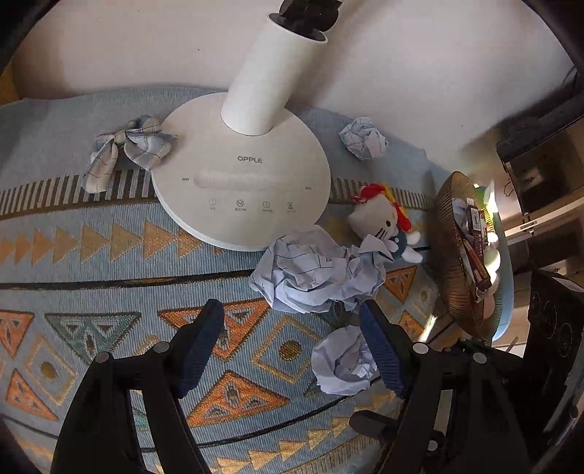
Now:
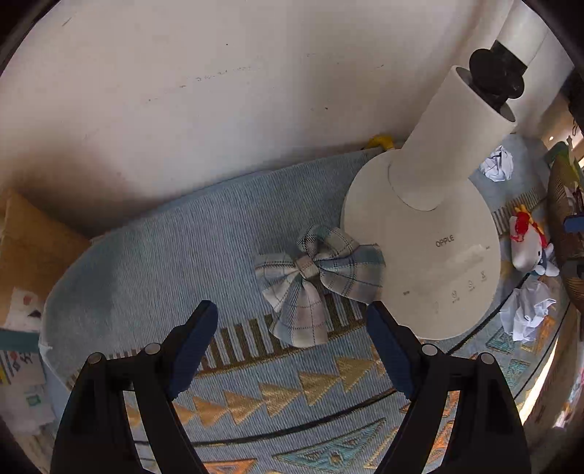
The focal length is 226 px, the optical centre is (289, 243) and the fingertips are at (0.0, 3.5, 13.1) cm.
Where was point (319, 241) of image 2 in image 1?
[138, 123]
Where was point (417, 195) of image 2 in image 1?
[234, 116]
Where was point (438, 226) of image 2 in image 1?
[249, 148]
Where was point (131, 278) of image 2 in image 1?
[30, 134]
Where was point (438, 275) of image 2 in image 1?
[228, 180]
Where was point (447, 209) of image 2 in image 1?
[266, 140]
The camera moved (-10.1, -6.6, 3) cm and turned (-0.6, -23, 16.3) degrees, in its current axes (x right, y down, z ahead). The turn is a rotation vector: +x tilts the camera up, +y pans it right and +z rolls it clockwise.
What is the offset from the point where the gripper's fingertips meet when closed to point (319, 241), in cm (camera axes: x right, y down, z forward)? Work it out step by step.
In image 1: (138, 123)
Lens distortion: too large to triangulate
Depth: about 14.8 cm
Right of the camera = (x - centre x) * depth / focal length = (319 - 289) * 14.8 / 226 = 2.0 cm
Down from the camera = (y - centre y) * depth / focal length = (241 - 243) * 14.8 / 226 = -0.1 cm
From the fingertips = (right, down, depth) - fingertips = (2.0, -0.1, 14.8) - (0.0, 3.5, 13.1) = (2.0, -3.6, 1.7) cm
Would closing now pinch that exact spot? no
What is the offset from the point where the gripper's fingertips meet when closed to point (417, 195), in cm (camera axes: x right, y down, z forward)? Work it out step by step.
In image 1: (234, 116)
Lens distortion: too large to triangulate
Depth: about 14.5 cm
Right of the camera: about 9.4 cm
Down from the camera: about -3.6 cm
From the fingertips = (right, down, depth) - fingertips = (9.4, -3.6, 14.5) - (0.0, 3.5, 13.1) = (9.4, -7.1, 1.4) cm
Would closing now pinch that exact spot? no
